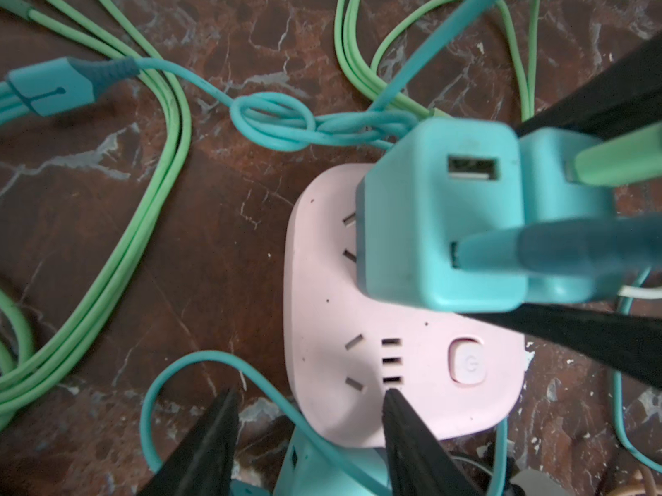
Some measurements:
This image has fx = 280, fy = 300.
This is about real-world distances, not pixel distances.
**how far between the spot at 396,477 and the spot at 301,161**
0.117m

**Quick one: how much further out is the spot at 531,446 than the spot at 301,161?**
0.021m

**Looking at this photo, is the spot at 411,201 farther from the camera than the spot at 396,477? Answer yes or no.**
no

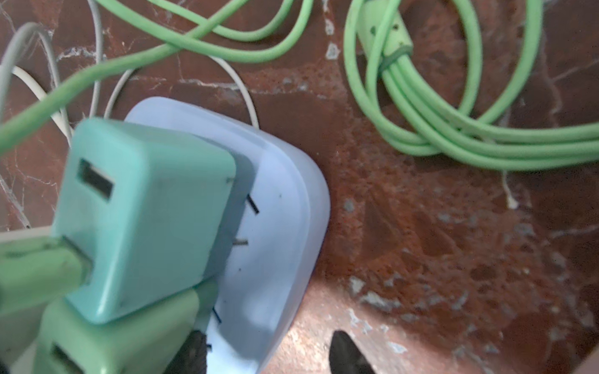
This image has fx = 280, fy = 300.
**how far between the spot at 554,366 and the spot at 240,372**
0.101m

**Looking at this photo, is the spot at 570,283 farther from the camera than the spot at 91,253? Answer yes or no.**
yes

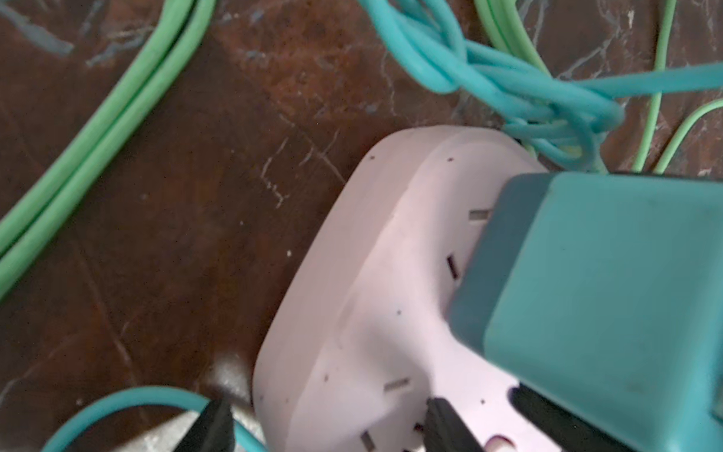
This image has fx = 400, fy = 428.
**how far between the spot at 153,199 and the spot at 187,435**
0.048m

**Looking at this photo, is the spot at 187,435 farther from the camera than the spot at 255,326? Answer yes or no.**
no

